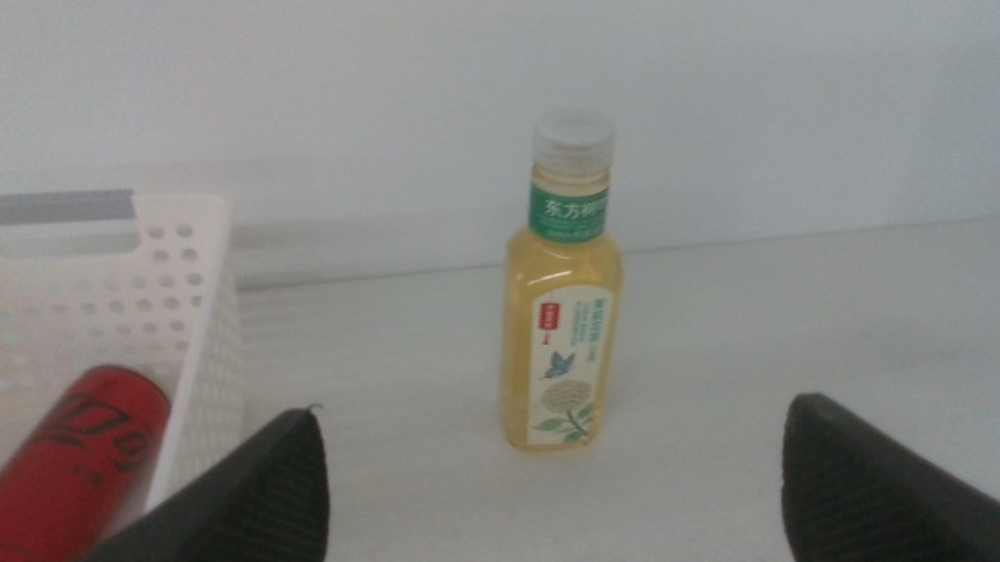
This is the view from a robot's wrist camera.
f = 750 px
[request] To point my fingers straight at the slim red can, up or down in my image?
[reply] Down
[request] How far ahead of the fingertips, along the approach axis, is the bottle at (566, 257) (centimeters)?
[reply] 26.1 cm
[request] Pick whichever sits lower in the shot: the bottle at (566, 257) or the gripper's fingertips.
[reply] The gripper's fingertips
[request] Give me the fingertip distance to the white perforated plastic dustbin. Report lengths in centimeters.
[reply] 39.3 cm
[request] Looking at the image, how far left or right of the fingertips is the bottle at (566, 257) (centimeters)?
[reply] Right by 1.4 cm
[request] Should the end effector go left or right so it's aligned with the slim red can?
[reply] Left
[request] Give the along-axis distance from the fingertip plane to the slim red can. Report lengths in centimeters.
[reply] 19.3 cm
